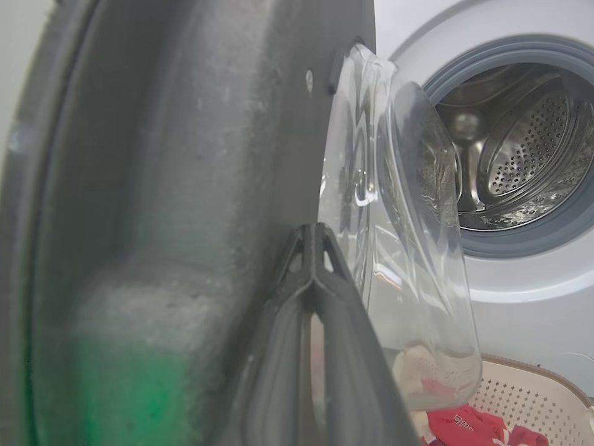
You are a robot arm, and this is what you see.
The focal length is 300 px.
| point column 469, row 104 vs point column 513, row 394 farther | point column 469, row 104 |
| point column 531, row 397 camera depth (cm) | 50.6 |
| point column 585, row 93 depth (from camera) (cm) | 37.6 |
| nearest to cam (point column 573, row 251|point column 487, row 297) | point column 573, row 251 |
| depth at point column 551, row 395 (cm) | 48.0 |
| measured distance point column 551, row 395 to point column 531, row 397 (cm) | 3.5 |
